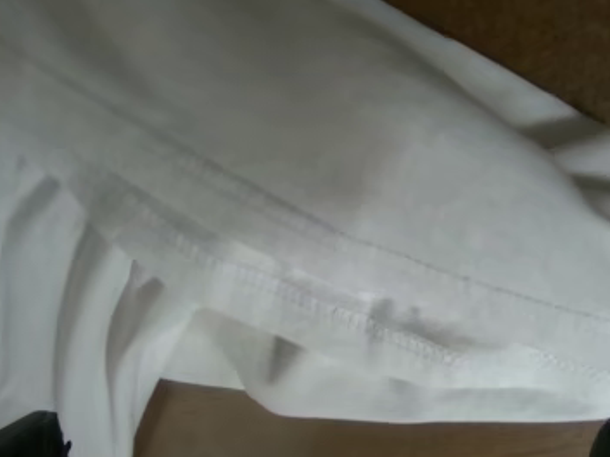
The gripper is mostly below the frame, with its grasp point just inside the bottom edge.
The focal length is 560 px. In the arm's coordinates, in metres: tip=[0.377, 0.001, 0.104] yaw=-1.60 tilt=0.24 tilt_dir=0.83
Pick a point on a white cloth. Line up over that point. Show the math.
White cloth: at (213, 184)
Where the gripper would land: (378, 277)
Offset right in the picture ≈ -0.053 m
Offset up in the picture ≈ 0.026 m
Picture right, in the arm's axes = (cos(yaw), sin(yaw)) = (cos(-1.60), sin(-1.60)) = (-0.029, -1.000)
Picture up, in the arm's axes = (-sin(yaw), cos(yaw)) = (1.000, -0.029)
Move = offset right × picture right + offset up × picture up = -0.053 × (-0.029, -1.000) + 0.026 × (1.000, -0.029) = (0.028, 0.052) m
Goal = tip + move = (0.377, 0.001) + (0.028, 0.052) = (0.405, 0.053) m
Length of the move = √(0.028² + 0.052²) = 0.059 m
Lined up already (within 0.02 m)? 0.059 ≥ 0.02, so no
